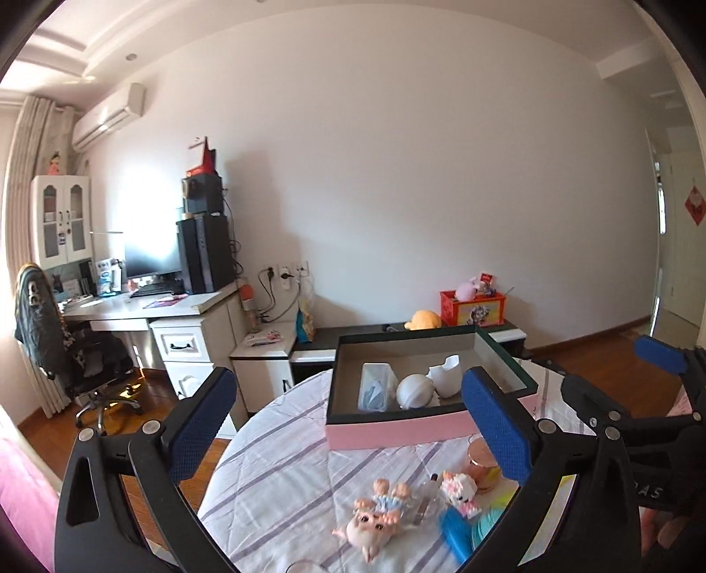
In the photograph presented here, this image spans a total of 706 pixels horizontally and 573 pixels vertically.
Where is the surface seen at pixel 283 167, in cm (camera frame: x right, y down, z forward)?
(-34.0, -66.8, 134.7)

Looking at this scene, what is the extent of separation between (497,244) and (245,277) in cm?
147.8

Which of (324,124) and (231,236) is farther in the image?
(231,236)

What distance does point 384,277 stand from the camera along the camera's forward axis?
57.94 inches

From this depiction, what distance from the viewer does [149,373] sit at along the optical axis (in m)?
1.695

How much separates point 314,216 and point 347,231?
189 millimetres

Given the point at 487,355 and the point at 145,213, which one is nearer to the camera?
the point at 487,355

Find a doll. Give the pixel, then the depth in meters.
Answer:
[374, 516], 0.173 meters

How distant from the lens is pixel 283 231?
1423mm

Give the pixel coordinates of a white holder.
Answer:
[445, 379]

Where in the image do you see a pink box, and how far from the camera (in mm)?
[397, 429], 286 mm

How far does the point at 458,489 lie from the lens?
175mm

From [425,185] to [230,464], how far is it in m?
1.465

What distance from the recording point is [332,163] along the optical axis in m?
1.341

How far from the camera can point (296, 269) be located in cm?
146.7

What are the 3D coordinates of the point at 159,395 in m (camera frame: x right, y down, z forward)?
(-1.320, 0.744, 1.476)

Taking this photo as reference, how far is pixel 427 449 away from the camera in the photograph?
0.923 ft

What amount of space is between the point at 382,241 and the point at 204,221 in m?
0.904

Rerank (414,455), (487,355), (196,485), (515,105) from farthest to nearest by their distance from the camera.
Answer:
(515,105)
(196,485)
(487,355)
(414,455)

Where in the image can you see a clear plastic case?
[374,388]

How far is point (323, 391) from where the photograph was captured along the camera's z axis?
42.5cm
